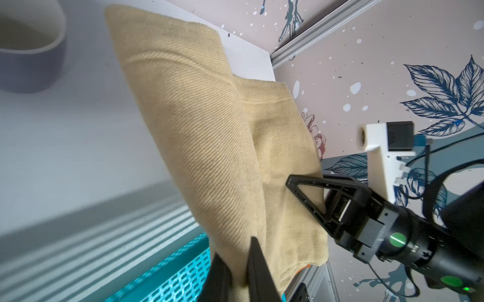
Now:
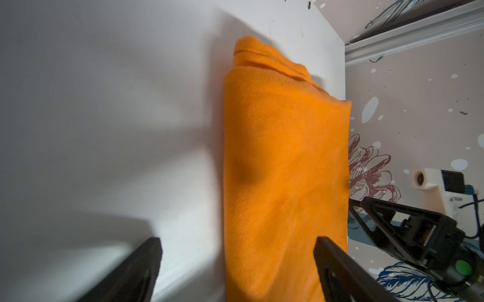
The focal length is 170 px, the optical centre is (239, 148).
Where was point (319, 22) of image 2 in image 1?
[239, 42]
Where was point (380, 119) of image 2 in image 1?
[303, 93]
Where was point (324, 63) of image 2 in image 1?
[247, 62]
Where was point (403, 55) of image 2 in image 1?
[305, 53]
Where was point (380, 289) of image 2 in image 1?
on the gripper
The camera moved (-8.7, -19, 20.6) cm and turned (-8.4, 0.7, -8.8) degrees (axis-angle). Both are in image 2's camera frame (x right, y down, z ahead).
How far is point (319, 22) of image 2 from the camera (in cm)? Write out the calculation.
Match in image 1: (239, 42)
Lens distortion: small, but non-square pixels can throw off triangulation
Depth by eye: about 29.1 cm
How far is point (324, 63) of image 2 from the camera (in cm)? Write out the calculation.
Match in image 1: (247, 62)
Lens distortion: small, but non-square pixels can throw off triangulation
Depth by eye: about 30.9 cm
